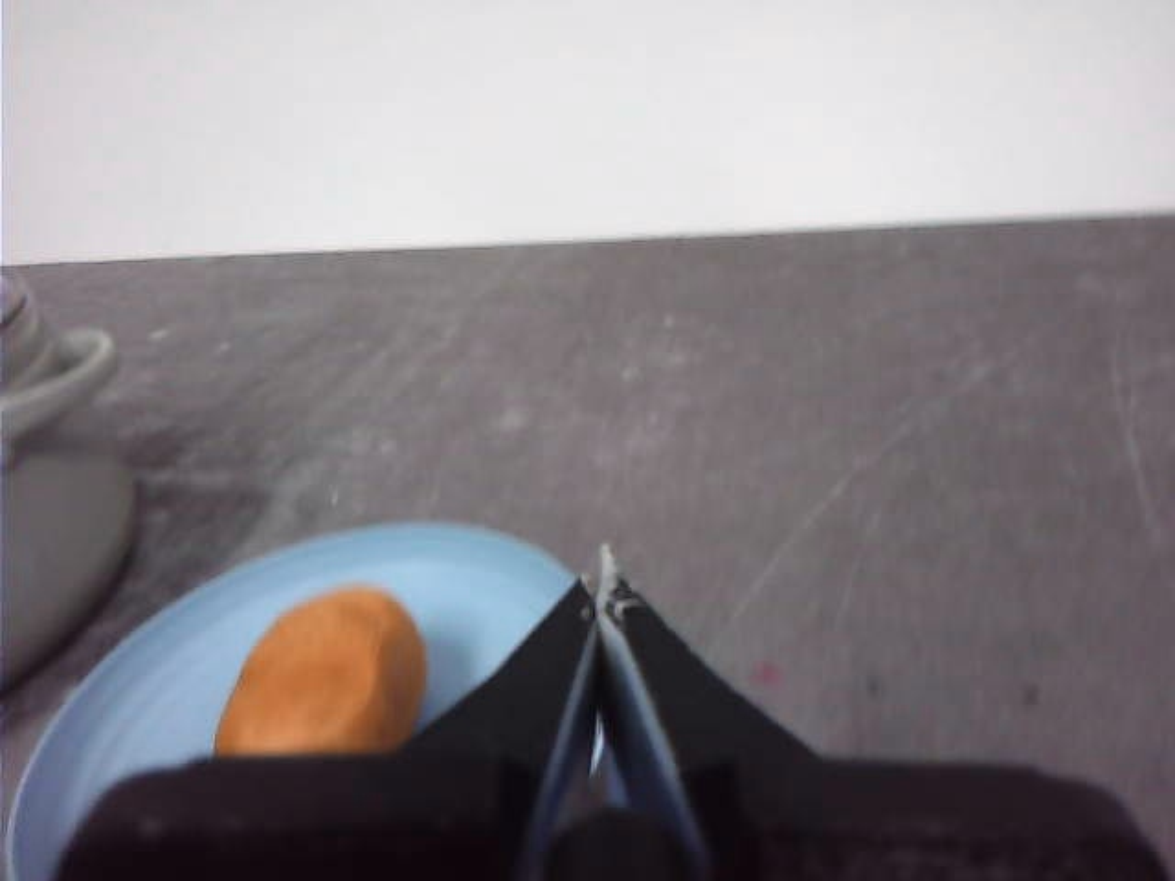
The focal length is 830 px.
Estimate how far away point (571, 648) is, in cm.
10.3
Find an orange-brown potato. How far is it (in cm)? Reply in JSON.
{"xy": [333, 680], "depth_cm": 25.6}
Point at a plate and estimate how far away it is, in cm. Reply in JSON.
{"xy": [474, 586], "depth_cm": 36.0}
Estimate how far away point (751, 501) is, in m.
0.40
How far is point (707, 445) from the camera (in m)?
0.45
